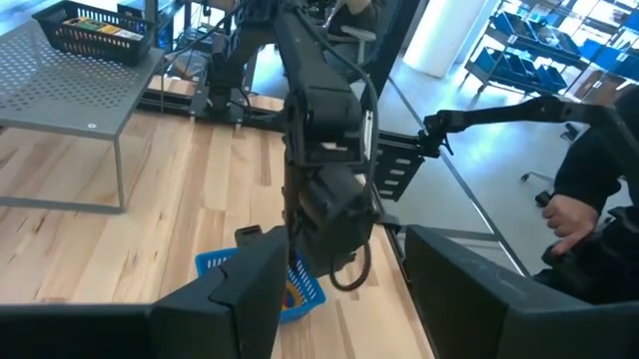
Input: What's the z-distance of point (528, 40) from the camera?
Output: 402 cm.
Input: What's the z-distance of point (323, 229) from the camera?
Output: 30 cm.
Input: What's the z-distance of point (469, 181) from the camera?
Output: 271 cm.
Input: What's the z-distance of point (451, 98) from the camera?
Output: 403 cm.
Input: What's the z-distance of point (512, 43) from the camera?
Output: 398 cm.
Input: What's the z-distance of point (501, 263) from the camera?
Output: 203 cm.
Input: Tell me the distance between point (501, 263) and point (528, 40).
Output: 337 cm.
